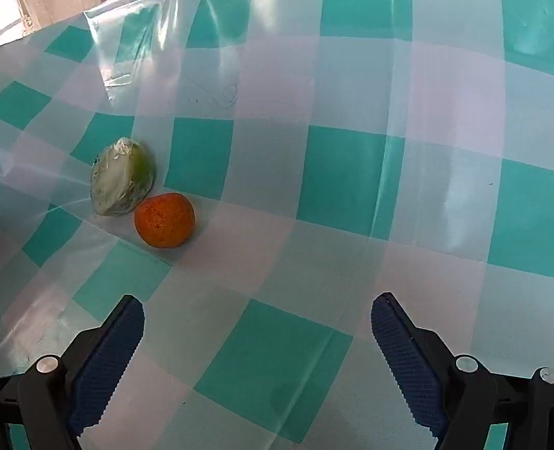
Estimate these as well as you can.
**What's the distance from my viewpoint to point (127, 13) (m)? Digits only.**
0.254

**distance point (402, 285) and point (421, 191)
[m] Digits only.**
0.050

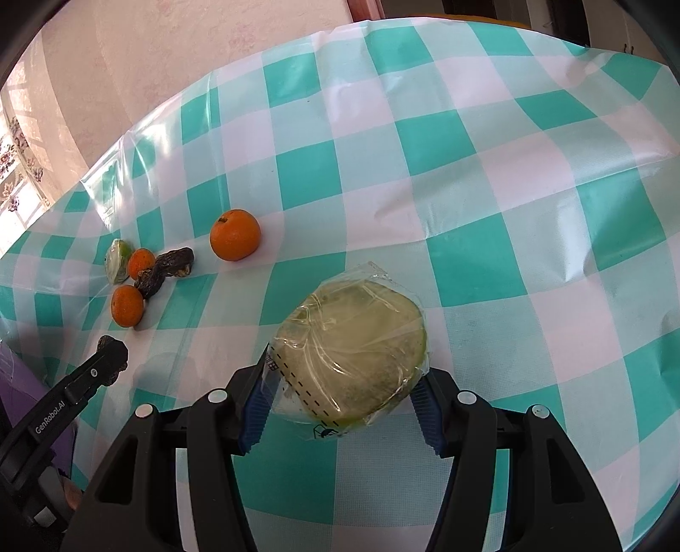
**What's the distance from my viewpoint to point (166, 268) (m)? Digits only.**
0.206

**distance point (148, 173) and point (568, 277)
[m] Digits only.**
0.437

